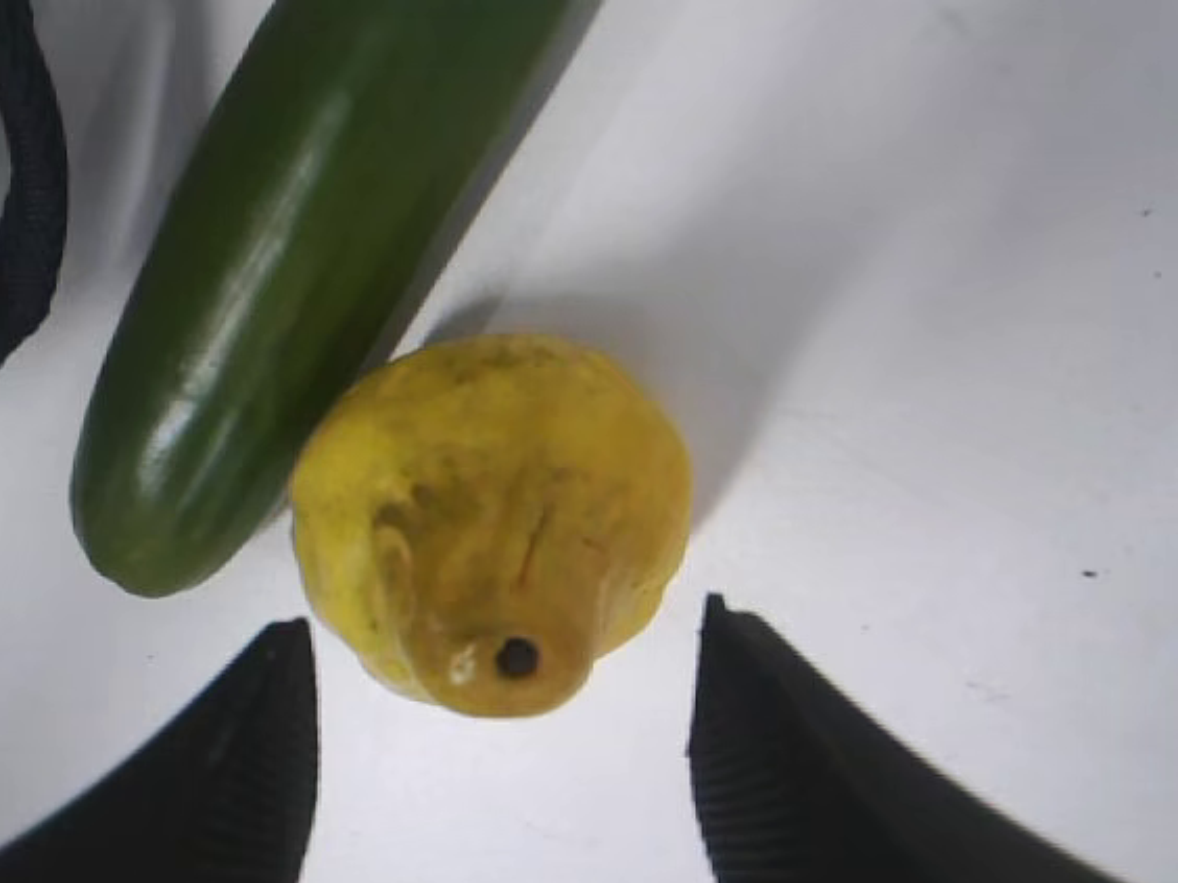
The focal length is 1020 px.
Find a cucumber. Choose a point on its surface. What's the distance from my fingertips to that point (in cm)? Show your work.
Where the fingertips would meet: pixel (504, 678), depth ≈ 12.1 cm
Cucumber: pixel (293, 272), depth ≈ 18.5 cm
Forward = object depth − fingertip depth = 18.5 − 12.1 = 6.4 cm
Right of the fingertips ≈ -3.9 cm
Down from the fingertips ≈ -6.0 cm
Total distance = √(forward² + right² + down²) = √(6.4² + (-3.9)² + (-6.0)²) = 9.6 cm
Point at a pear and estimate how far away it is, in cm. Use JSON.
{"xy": [496, 522], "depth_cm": 14.8}
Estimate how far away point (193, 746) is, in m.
0.087
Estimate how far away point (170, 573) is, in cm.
21.1
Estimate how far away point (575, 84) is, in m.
0.200
